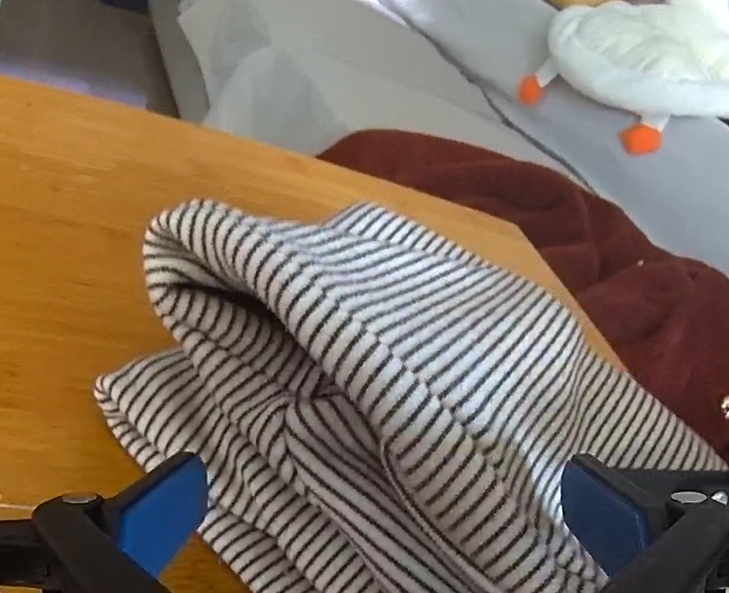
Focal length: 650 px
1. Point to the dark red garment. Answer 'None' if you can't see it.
(622, 288)
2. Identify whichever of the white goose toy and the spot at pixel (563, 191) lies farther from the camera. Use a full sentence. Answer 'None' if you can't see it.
Of the white goose toy and the spot at pixel (563, 191), the more remote from the camera is the white goose toy.
